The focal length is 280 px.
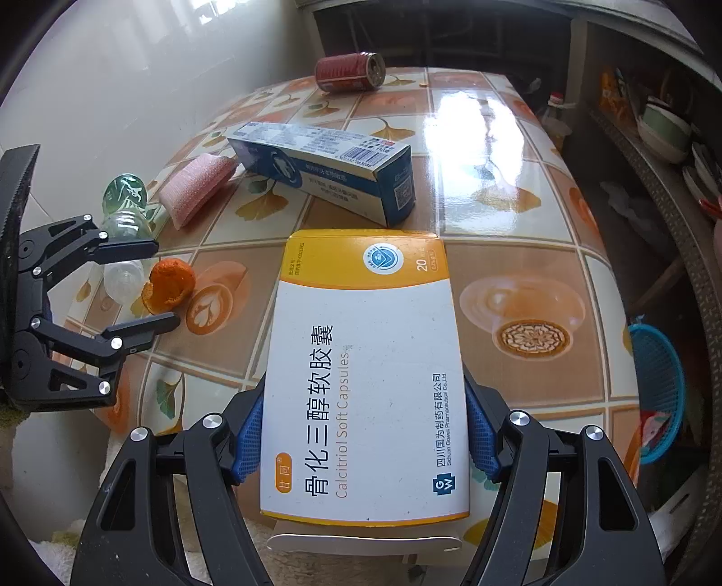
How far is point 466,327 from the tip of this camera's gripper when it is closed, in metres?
0.055

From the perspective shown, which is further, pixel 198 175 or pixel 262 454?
pixel 198 175

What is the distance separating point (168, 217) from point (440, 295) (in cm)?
32.8

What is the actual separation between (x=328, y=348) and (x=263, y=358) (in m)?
0.070

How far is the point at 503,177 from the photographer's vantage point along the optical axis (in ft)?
0.637

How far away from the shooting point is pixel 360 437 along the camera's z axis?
85mm

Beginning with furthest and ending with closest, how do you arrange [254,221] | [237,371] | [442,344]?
[254,221] > [237,371] > [442,344]

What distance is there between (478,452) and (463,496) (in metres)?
0.017

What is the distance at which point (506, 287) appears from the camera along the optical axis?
147mm

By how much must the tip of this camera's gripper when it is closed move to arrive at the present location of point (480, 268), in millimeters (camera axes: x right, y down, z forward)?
(65, -55, 27)

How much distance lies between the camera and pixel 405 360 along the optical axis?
10.0cm

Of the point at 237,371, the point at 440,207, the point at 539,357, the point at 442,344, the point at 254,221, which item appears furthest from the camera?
the point at 254,221

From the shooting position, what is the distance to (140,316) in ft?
0.622

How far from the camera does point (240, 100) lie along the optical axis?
0.499 metres

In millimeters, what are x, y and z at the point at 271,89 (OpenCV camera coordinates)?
(-228, -484, 476)

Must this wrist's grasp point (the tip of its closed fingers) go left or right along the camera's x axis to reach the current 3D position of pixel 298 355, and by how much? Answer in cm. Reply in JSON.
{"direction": "left", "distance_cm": 2.8}

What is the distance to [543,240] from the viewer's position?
0.158 meters

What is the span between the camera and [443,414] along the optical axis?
89 millimetres

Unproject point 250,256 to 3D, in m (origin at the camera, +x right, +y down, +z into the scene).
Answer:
(-0.092, -0.033, 0.197)

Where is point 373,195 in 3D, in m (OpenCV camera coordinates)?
(0.002, -0.064, 0.163)

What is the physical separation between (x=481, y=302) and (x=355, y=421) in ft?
0.318

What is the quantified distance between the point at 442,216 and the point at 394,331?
11.0 cm

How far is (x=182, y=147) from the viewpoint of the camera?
1.352 ft

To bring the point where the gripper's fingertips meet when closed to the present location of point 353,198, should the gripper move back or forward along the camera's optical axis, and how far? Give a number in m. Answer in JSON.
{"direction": "forward", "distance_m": 0.053}

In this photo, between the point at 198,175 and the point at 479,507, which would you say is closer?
the point at 479,507

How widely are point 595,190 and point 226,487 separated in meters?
1.230
